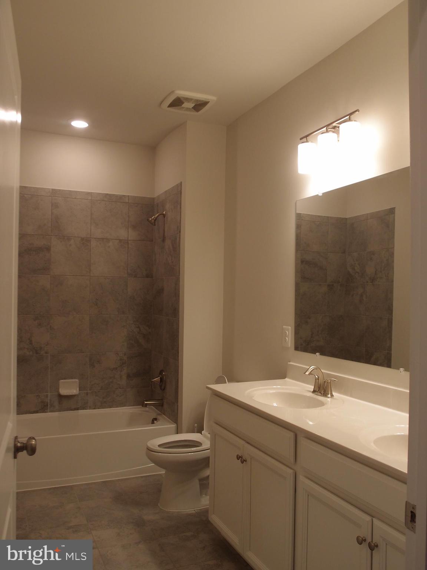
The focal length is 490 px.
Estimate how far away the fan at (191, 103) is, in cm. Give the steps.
Opposite edges: (159, 105), (216, 98)
Real size ≈ 39.3 cm
Size in the image = √((216 − 159)² + (105 − 98)²) = 57 px
Distance from the camera = focal length × real size / size in the image = 490 × 39.3 / 57 = 337.8 cm
